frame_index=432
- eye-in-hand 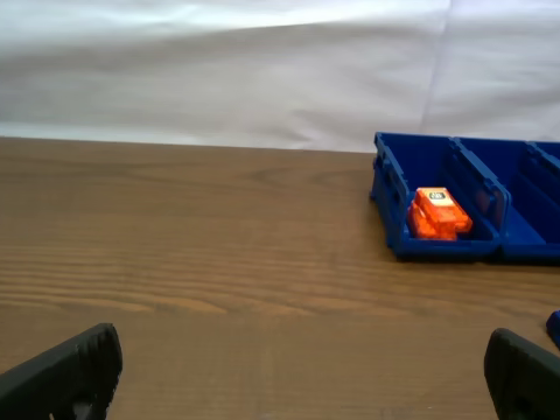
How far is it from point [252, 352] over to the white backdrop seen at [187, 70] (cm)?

Close to 41.0 cm.

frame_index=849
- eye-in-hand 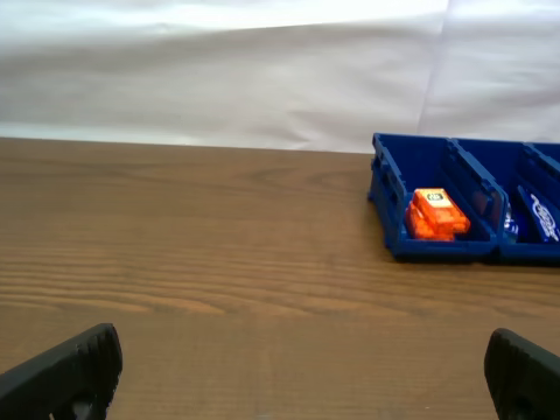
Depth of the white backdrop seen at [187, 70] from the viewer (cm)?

Maybe 53.8 cm.

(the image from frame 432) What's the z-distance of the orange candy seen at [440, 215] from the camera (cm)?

Looks like 37.4 cm.

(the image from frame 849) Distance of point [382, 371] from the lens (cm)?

27.7 cm.

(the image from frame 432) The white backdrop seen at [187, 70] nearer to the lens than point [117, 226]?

No

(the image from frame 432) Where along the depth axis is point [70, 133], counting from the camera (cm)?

It's 59.6 cm away.

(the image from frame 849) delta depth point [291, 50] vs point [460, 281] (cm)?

About 15.7 cm.

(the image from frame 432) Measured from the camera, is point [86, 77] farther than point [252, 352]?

Yes

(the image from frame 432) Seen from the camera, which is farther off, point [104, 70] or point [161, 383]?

Point [104, 70], by depth.

